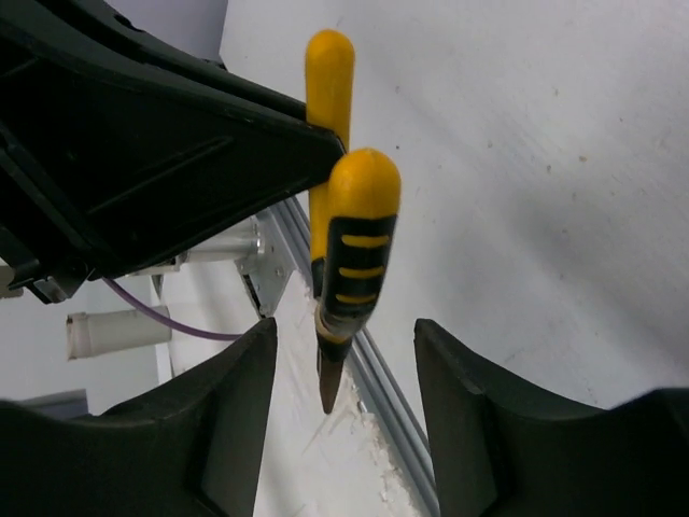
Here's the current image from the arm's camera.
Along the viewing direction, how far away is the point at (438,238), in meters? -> I'd say 0.253 m.
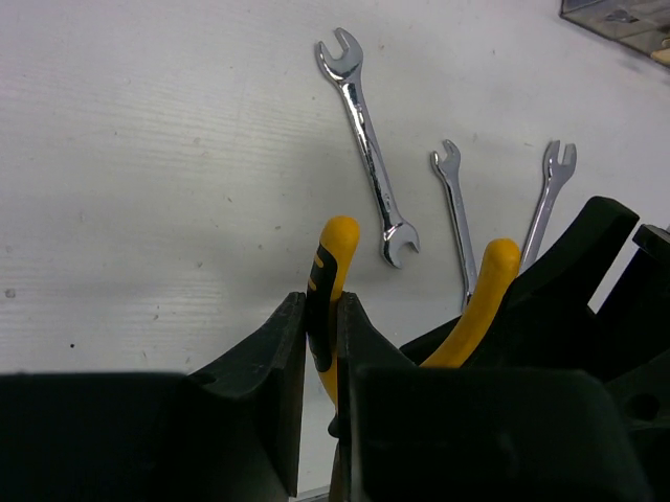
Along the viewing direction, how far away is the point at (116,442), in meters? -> I'd say 0.031 m.
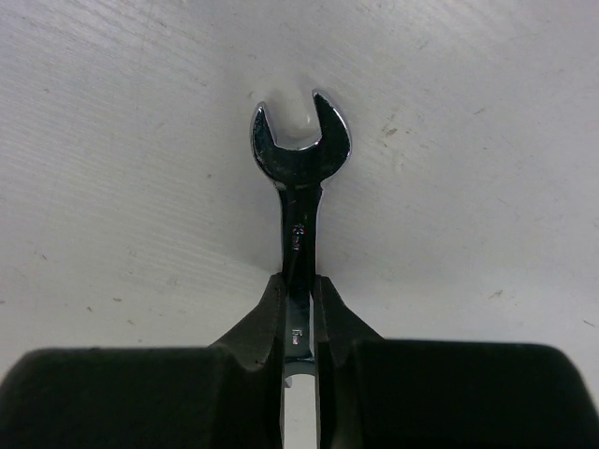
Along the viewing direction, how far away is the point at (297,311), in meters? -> I'd say 0.148 m.
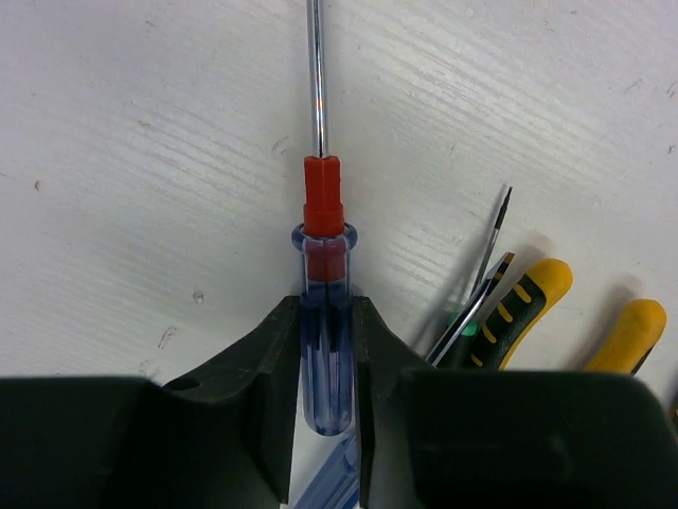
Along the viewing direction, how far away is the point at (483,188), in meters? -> I'd say 0.132 m.
